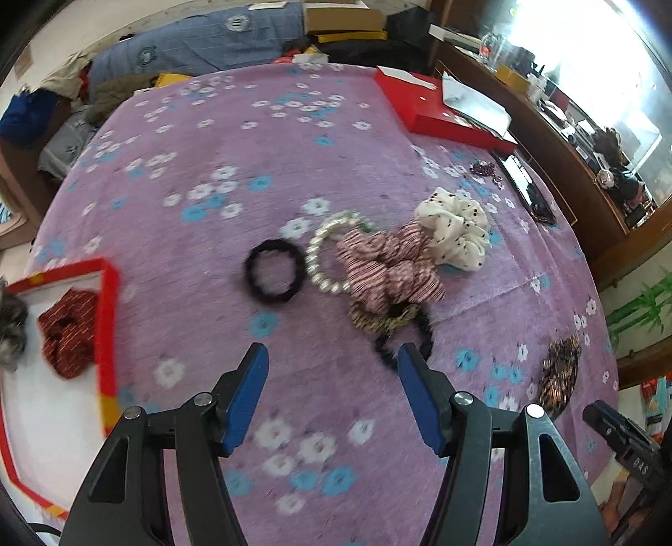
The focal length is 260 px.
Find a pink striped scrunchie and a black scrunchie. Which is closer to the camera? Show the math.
Pink striped scrunchie: at (388, 266), depth ≈ 19.7 cm
Black scrunchie: at (281, 245), depth ≈ 22.2 cm
Depths: 19.7 < 22.2
Answer: pink striped scrunchie
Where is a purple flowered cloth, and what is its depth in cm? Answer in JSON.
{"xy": [211, 165], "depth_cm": 26.3}
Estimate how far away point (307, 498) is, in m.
0.14
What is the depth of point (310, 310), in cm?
20.6
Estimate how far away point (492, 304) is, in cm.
23.1
